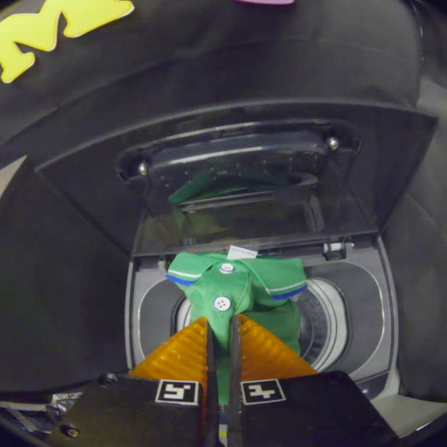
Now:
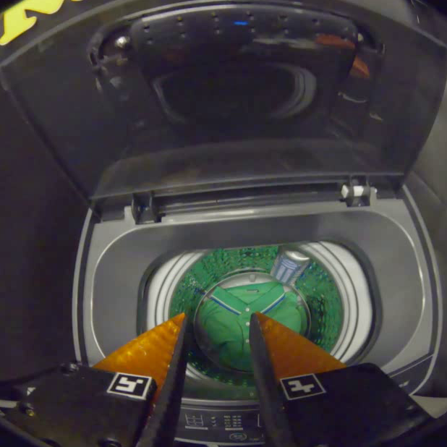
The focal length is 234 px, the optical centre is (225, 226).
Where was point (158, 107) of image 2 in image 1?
[178, 208]
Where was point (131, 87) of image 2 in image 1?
[153, 196]
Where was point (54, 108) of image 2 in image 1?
[95, 202]
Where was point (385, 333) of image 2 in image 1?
[353, 349]
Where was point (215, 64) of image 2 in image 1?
[217, 183]
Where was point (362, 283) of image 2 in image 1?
[341, 311]
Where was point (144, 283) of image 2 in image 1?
[174, 314]
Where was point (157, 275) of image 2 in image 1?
[184, 305]
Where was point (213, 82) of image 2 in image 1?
[217, 193]
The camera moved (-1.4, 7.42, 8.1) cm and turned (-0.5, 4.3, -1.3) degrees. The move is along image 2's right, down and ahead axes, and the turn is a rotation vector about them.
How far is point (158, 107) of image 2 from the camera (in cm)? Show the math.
Same point in image 1: (178, 208)
Lens distortion: too large to triangulate
Depth ≈ 14.1 cm
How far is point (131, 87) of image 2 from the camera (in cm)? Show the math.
Same point in image 1: (153, 196)
Lens distortion: too large to triangulate
Depth ≈ 12.1 cm
